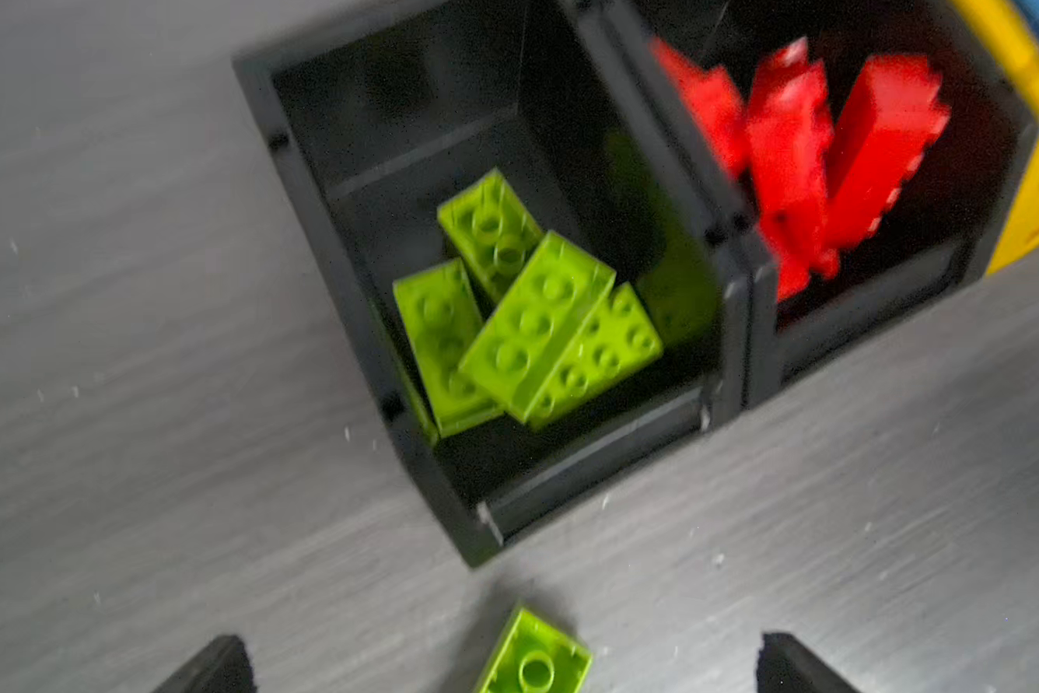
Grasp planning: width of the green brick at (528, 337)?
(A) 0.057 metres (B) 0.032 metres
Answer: (B) 0.032 metres
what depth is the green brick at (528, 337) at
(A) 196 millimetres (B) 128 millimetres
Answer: (A) 196 millimetres
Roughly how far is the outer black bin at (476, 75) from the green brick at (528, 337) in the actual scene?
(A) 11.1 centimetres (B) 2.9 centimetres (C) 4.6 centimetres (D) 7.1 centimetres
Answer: (A) 11.1 centimetres
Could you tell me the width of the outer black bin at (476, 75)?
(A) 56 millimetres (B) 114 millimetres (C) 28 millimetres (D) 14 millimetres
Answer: (B) 114 millimetres
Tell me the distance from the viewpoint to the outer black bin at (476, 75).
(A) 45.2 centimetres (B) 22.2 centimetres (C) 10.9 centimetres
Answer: (B) 22.2 centimetres
